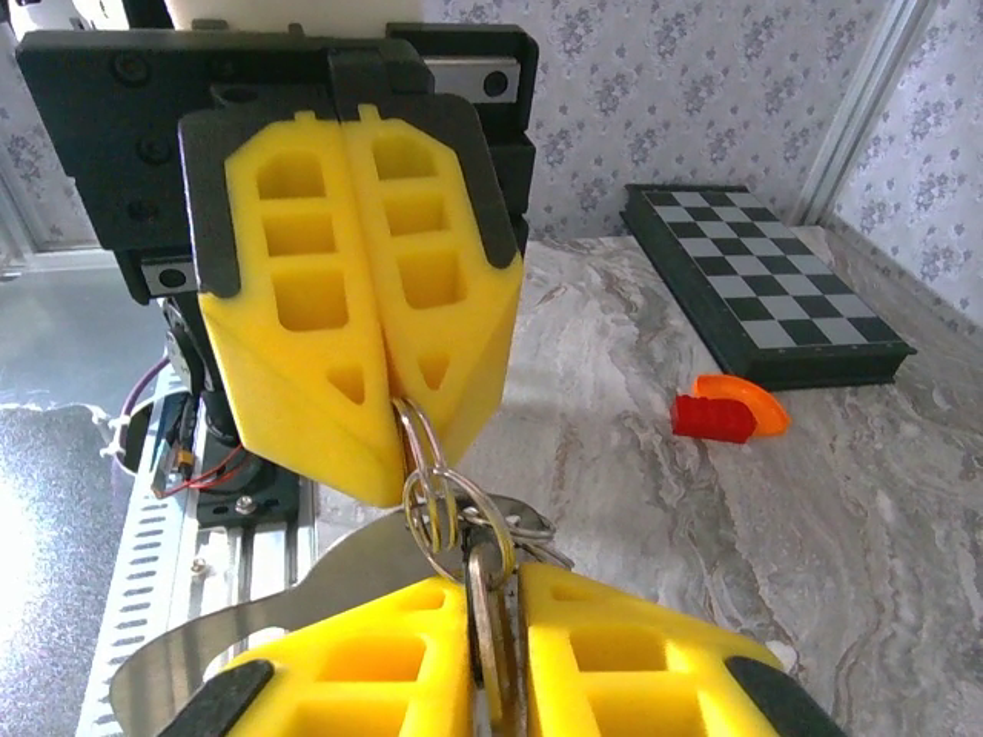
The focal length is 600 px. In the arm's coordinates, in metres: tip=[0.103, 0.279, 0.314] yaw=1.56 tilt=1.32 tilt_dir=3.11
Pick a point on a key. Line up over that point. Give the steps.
Key: pixel (486, 637)
Where the gripper would land: (500, 596)
Error right in the picture ~ -0.003 m
Error up in the picture ~ -0.012 m
Picture right, in the arm's axes = (cos(yaw), sin(yaw)) = (cos(1.56), sin(1.56)) = (0.011, 1.000)
Picture up, in the arm's axes = (-sin(yaw), cos(yaw)) = (-1.000, 0.011)
Move = error right * picture right + error up * picture up = -0.003 * (0.011, 1.000) + (-0.012) * (-1.000, 0.011) = (0.012, -0.003) m
Goal = tip + move = (0.103, 0.279) + (0.012, -0.003) = (0.115, 0.276) m
Distance to move = sqrt(0.012**2 + (-0.003)**2) = 0.012 m
Lined up already (within 0.02 m)? 0.012 < 0.02, so yes
